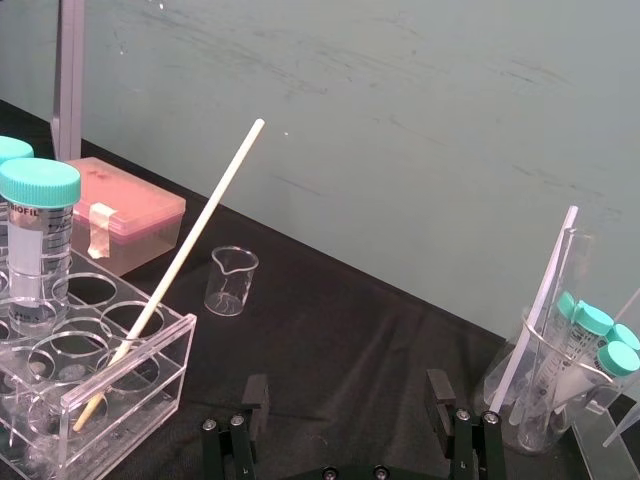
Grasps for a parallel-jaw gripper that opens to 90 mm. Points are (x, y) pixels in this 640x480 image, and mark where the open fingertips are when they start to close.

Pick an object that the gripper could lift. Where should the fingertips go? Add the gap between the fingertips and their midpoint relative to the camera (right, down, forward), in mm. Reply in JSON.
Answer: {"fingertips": [[192, 278], [262, 294]], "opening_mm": 61, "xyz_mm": [-83, 35, 342]}

